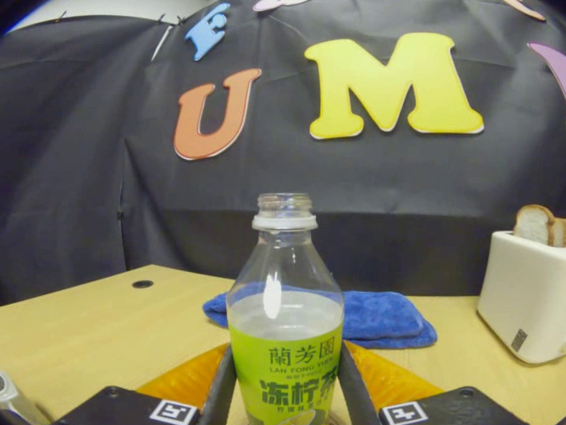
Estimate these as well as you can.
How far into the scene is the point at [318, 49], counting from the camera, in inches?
20 inches
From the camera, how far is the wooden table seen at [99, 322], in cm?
34 centimeters
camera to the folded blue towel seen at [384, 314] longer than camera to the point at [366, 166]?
no
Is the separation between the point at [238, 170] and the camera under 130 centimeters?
yes
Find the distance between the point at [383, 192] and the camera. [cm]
43 centimeters
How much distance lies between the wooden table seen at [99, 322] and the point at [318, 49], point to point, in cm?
82 centimeters
